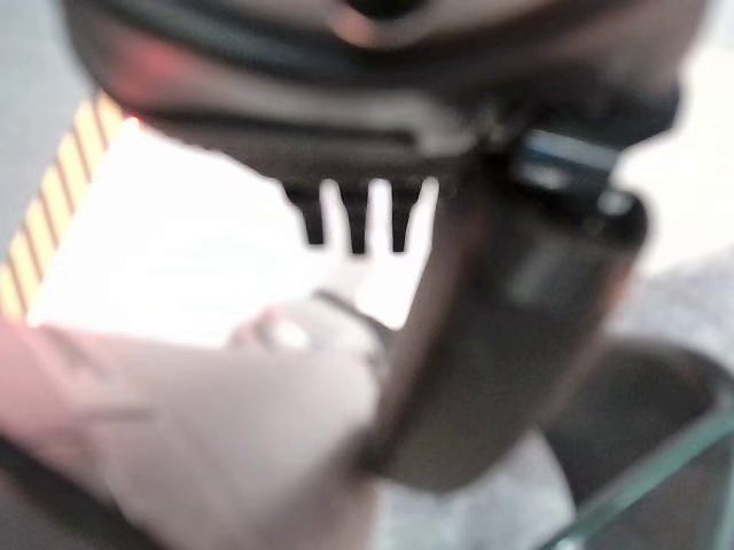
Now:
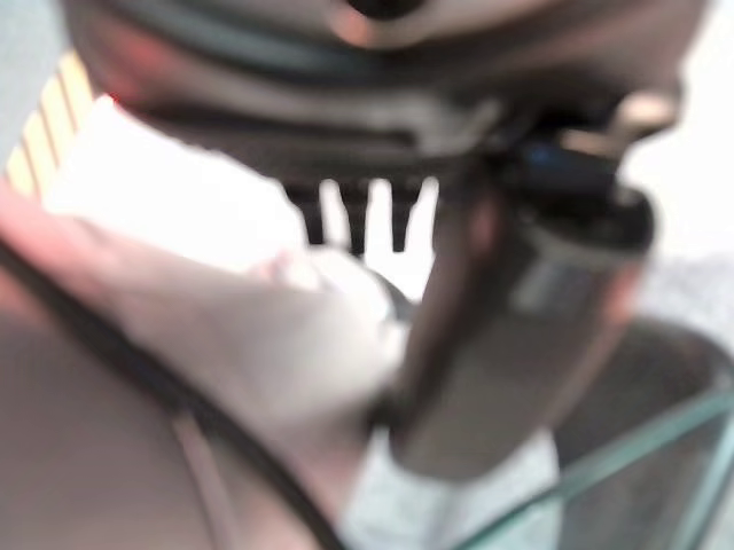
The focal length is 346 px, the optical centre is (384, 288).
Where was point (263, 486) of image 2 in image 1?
out of view
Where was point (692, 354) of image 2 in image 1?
[690, 372]
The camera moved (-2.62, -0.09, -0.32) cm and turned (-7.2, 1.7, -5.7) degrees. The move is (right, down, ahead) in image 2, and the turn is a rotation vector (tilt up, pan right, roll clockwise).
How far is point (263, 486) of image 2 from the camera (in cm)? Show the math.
Match in image 1: out of view, so can't triangulate
Depth ~ 7.0 cm
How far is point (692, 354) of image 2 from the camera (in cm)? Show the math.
Match in image 1: (690, 372)
Lens distortion: small
Without the rotation = (690, 372) rotated by (7.2, -1.7, 5.7) degrees = (657, 353)
Parallax in x = 657 - 692 = -35 px
Pixels from centre = 657 - 384 = 273 px
Depth = (focal length * move right - pixels from centre * move ahead) / parallax = (346 * (-2.62) - 273 * (-0.32)) / (-35) = (-906.52 - (-87.36)) / (-35) = -819.16 / (-35) = 23.4 cm
